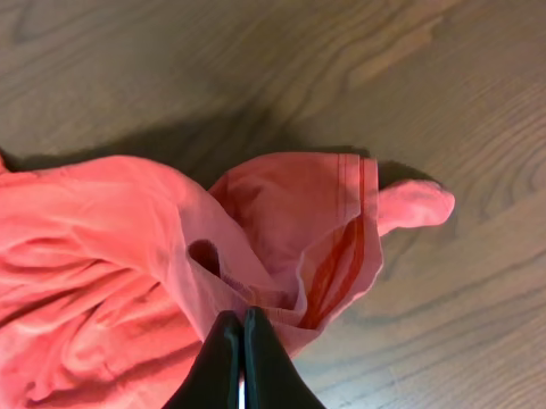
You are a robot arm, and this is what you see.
> Find out if pixel column 278, row 368 is farther than 0.037 m from the camera
yes
> Find out if pixel column 57, row 380 is farther than 0.2 m from the camera
yes
> Find out if pixel column 413, row 67 is farther than 0.6 m from the camera
no
> Find out if pixel column 382, row 105 is farther than 0.7 m from the camera
no
> Find out if pixel column 85, row 98 is farther than 0.83 m from the camera
no
